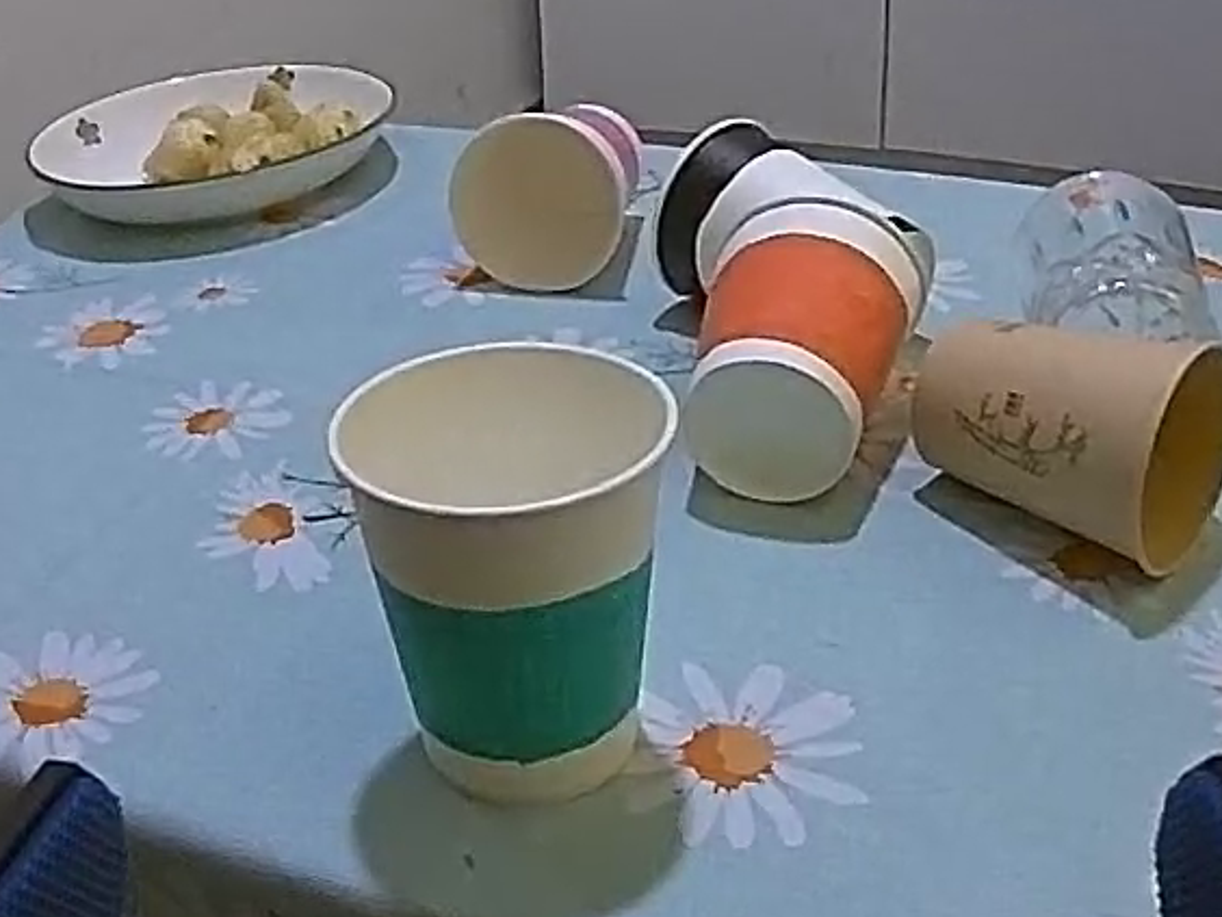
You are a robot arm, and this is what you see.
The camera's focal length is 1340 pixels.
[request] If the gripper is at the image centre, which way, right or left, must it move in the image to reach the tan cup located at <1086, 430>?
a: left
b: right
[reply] b
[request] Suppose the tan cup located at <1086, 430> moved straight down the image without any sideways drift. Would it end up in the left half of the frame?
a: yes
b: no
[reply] b
